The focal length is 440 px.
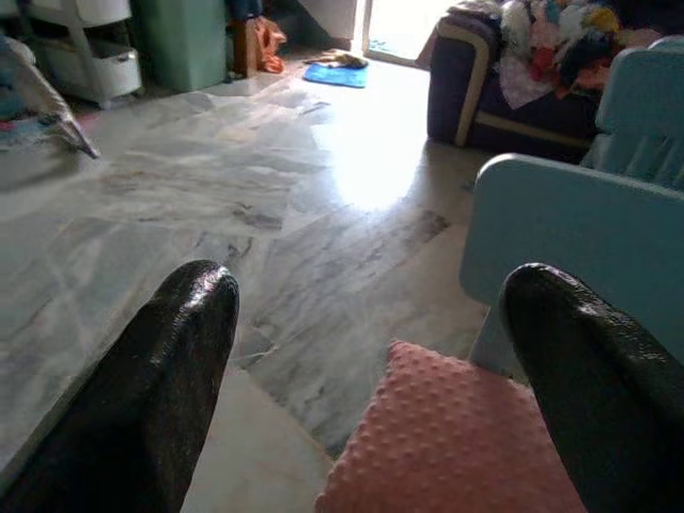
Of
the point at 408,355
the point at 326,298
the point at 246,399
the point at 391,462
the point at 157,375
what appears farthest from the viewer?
the point at 326,298

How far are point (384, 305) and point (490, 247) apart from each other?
0.666 m

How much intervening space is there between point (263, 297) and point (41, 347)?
1.680 ft

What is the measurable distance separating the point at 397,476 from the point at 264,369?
1.832 ft

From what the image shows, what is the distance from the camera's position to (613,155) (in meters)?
1.093

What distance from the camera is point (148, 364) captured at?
6.4cm

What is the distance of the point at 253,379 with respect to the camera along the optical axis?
3.166 feet

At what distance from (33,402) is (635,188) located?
1.094 m

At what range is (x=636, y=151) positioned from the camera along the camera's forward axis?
3.617 feet

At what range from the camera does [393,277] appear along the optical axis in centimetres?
125.5

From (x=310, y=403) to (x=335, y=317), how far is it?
25.0 centimetres

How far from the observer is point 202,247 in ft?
4.207

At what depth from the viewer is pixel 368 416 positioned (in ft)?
1.821

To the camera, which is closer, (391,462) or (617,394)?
(617,394)

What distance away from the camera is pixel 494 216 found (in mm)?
507

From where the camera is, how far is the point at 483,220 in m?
0.513

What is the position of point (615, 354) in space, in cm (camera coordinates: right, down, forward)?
(4.2, 1.6, 6.7)

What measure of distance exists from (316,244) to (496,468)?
93.9 centimetres

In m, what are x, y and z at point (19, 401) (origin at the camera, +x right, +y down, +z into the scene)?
(-0.663, 0.298, 0.881)

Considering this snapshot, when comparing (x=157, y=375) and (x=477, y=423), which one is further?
(x=477, y=423)

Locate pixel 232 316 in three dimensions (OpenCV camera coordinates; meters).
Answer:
(-0.026, 0.014, 0.100)

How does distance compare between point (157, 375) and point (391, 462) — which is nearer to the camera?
point (157, 375)

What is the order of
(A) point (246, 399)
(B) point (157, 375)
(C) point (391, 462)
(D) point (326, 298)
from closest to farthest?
1. (B) point (157, 375)
2. (C) point (391, 462)
3. (A) point (246, 399)
4. (D) point (326, 298)
